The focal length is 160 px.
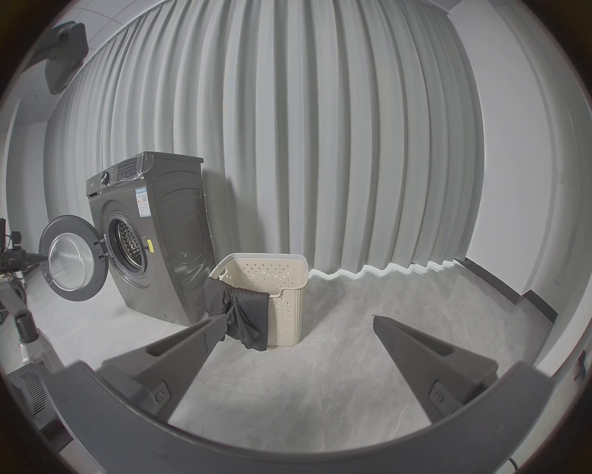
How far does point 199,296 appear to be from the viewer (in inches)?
29.81

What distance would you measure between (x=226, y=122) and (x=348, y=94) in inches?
30.99

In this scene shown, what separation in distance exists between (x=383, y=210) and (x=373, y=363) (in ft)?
3.005

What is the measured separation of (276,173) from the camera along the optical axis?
91.8 centimetres

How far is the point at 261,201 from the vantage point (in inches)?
41.06

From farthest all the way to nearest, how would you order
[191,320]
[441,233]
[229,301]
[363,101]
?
[441,233] → [363,101] → [191,320] → [229,301]

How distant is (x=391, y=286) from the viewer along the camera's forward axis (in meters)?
1.017

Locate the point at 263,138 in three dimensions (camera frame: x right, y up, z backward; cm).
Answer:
(-20.2, 59.9, -88.0)

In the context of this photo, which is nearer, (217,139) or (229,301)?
(229,301)

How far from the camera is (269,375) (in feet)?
1.658

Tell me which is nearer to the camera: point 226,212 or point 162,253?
point 162,253

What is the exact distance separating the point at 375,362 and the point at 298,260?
1.892ft

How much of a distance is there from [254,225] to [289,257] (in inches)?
18.07

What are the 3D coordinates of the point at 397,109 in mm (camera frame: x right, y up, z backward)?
(649, 813, -748)

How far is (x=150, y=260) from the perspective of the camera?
1.764 ft

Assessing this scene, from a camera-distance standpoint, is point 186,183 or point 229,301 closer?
point 229,301

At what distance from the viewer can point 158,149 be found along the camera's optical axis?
81.9 cm

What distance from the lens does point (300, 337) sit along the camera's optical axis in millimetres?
648

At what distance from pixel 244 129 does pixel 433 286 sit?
170.7 cm

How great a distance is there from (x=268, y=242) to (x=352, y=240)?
587 mm

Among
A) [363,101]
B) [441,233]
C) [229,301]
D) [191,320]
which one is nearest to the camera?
[229,301]

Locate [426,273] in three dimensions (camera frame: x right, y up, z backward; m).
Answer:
(1.116, -0.316, -1.120)

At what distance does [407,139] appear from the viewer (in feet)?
2.738
